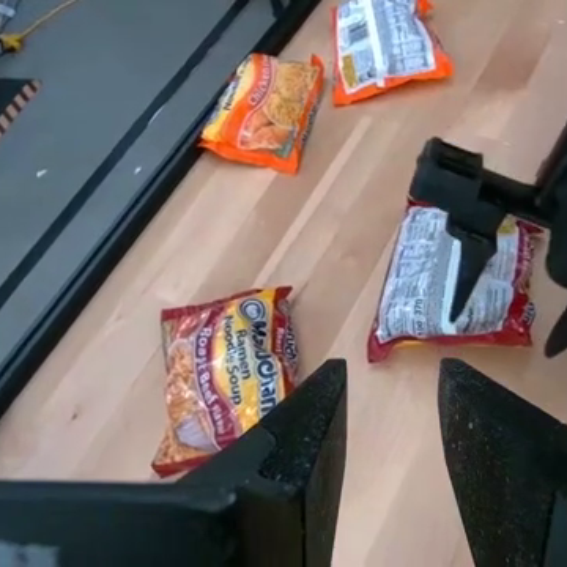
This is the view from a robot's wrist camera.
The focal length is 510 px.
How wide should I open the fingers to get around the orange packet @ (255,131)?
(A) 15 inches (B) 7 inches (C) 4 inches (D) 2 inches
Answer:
(C)
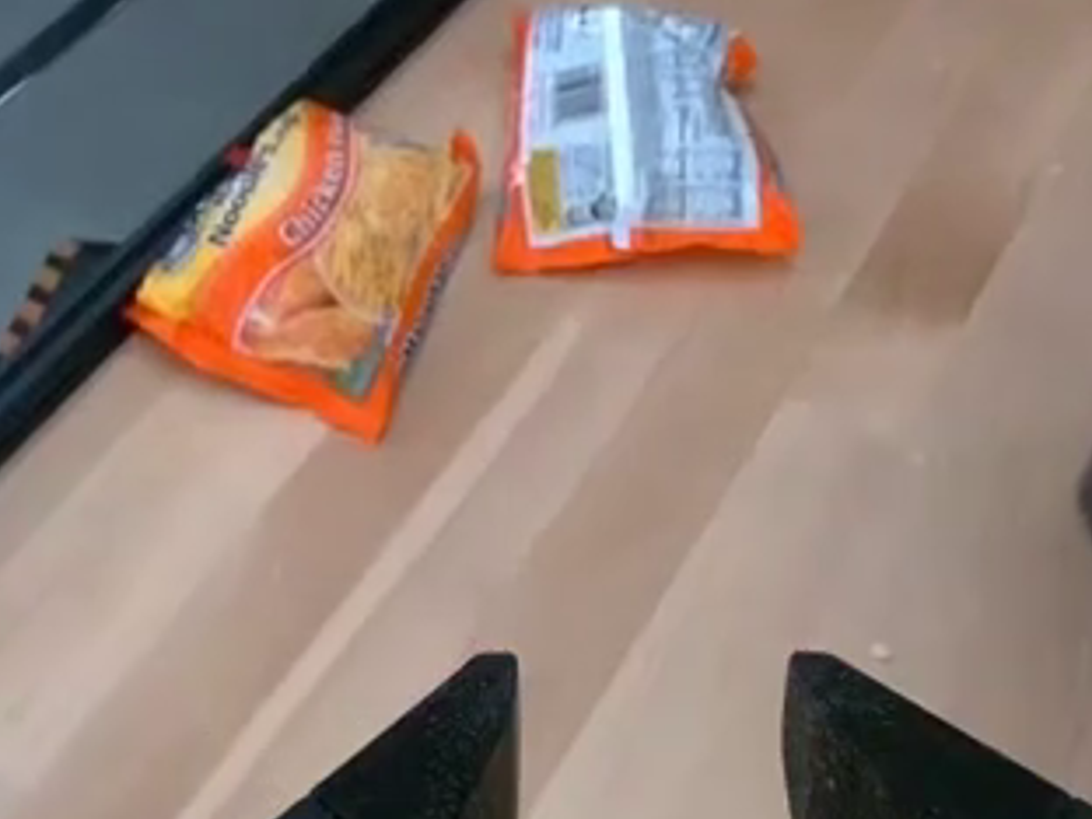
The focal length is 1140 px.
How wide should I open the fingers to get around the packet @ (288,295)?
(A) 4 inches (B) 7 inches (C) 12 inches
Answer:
(A)
